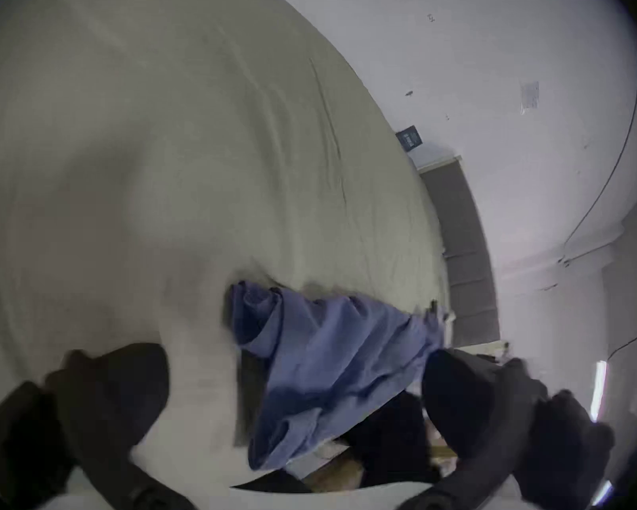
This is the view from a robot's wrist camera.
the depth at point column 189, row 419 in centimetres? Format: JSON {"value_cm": 8.5}
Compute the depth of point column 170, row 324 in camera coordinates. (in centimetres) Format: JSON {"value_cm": 9.3}
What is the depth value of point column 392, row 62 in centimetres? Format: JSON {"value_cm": 76.0}
